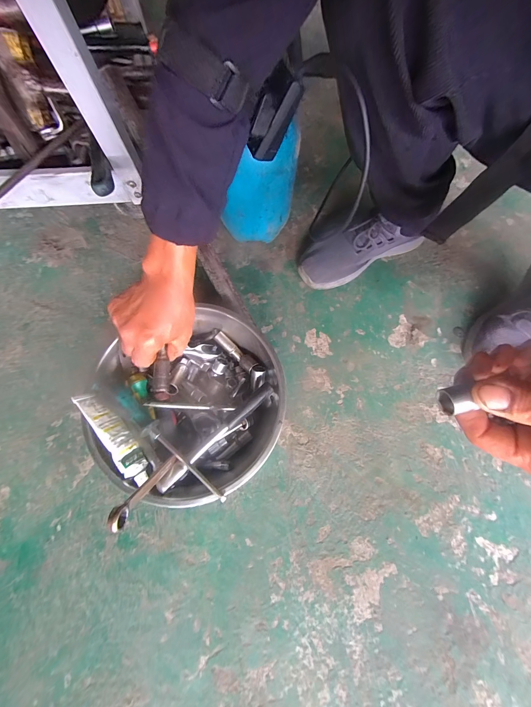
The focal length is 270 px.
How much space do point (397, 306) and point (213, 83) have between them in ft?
1.41

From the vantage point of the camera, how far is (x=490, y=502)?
413 mm

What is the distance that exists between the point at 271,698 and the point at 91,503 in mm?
345

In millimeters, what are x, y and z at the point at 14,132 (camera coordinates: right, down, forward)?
(-379, -335, 415)

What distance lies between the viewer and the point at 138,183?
428 mm

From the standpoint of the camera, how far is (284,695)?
347 millimetres

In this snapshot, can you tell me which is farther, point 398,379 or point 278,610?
point 398,379

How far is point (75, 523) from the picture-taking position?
0.40m

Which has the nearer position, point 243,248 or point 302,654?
point 302,654

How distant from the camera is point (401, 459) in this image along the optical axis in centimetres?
43.4

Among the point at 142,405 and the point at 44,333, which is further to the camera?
the point at 44,333

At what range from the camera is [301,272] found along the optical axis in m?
0.50

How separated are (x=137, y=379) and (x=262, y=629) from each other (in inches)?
14.79

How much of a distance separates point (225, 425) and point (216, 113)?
0.33 meters

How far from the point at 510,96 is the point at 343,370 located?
350 millimetres

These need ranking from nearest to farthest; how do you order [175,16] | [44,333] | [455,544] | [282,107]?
[175,16]
[282,107]
[455,544]
[44,333]

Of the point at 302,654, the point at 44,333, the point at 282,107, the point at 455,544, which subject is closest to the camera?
the point at 282,107

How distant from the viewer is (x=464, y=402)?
0.17 metres

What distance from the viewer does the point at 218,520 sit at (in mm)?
401

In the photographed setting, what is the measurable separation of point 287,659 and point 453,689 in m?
0.21

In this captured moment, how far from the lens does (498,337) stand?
44.9 centimetres

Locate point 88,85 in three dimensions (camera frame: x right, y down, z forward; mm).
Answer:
(-199, -302, 310)

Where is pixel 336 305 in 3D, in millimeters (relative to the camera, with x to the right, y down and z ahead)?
(131, -88, 504)
